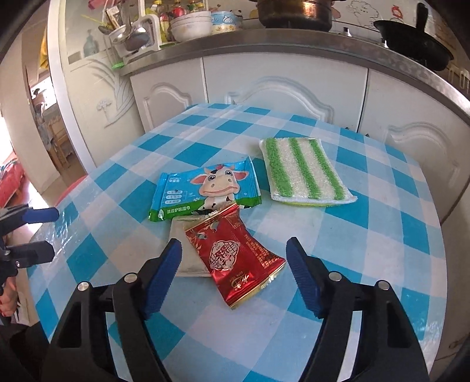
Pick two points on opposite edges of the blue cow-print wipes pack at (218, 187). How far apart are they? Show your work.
Real size ≈ 12.0 cm
Opposite edges: (152, 199), (257, 180)
Size in the image = √((257 − 152)² + (199 − 180)²) = 107 px
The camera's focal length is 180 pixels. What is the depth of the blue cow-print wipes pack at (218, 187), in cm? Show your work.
Depth = focal length × real size ÷ size in the image = 180 × 12.0 ÷ 107 = 20.2 cm
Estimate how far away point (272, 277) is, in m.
0.122
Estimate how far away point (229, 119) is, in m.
0.370
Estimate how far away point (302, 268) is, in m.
0.087
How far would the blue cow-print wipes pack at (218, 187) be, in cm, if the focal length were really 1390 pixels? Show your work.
Depth = focal length × real size ÷ size in the image = 1390 × 12.0 ÷ 107 = 155.9 cm
